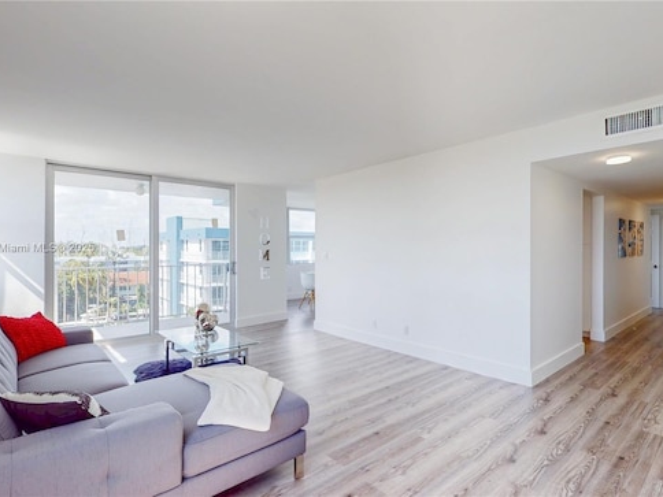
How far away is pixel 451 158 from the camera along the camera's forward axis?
399cm

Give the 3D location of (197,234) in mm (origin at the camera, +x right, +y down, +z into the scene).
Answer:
(-2088, -217, 6021)

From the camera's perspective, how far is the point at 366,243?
16.7 feet

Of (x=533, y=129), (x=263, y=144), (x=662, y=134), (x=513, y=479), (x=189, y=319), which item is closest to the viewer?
(x=513, y=479)

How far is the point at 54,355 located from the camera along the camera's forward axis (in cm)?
307

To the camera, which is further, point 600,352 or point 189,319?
point 189,319

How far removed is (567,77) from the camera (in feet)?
7.49

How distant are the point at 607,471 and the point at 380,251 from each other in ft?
10.6

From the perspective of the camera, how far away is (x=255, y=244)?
254 inches

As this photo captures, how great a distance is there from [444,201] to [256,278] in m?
3.66

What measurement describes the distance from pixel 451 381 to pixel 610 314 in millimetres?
3163

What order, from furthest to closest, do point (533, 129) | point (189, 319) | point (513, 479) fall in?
point (189, 319)
point (533, 129)
point (513, 479)

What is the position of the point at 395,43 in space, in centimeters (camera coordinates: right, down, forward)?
(35, -110, 197)

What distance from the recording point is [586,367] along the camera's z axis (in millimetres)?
3758

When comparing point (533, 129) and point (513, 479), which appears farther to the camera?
point (533, 129)

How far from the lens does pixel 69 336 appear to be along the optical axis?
347cm

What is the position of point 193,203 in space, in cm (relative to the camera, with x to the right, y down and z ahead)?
(-214, -71, 600)

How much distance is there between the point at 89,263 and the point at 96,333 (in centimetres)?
95

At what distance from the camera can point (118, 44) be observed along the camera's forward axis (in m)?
2.08

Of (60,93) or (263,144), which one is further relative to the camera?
(263,144)

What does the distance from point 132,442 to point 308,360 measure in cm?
281

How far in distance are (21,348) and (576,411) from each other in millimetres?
4348

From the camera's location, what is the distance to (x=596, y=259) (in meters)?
4.89
